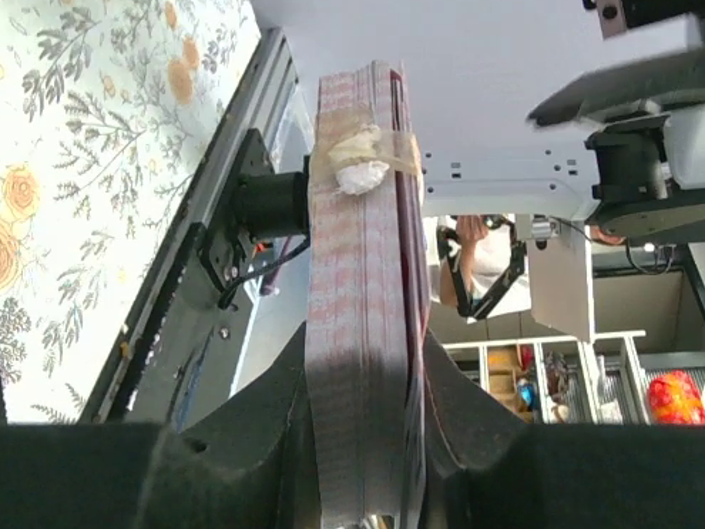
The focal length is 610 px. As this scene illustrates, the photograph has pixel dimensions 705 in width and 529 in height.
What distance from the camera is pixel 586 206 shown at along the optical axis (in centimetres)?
53.3

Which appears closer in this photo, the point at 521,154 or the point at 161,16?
the point at 161,16

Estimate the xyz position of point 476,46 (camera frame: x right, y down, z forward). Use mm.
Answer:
(164, -289, 795)

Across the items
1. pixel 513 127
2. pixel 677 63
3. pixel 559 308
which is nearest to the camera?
pixel 677 63

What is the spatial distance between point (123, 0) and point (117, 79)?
6.5 centimetres

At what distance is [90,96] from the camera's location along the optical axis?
40.2 centimetres

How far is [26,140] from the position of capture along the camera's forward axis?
343 millimetres

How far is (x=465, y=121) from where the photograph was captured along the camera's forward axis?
0.880 metres

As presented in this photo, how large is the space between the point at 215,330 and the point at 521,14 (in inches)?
21.49

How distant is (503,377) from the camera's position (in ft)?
14.022

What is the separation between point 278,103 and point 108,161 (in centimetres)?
37.8

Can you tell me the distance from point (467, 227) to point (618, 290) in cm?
334.5

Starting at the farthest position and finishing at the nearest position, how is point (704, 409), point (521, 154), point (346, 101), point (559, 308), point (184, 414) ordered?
point (704, 409) → point (559, 308) → point (521, 154) → point (184, 414) → point (346, 101)

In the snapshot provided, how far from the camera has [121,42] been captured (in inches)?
17.38

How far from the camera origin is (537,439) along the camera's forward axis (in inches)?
1.61

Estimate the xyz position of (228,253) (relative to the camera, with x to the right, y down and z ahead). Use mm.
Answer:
(-112, -11, 563)

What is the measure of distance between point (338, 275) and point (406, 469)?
3.5 cm

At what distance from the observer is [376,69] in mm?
146

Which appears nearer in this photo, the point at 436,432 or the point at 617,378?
the point at 436,432

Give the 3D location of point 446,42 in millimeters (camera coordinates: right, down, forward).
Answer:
(124, -294, 796)

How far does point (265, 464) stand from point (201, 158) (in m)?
0.508

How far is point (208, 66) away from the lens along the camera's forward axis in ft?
1.910

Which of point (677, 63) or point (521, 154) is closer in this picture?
point (677, 63)
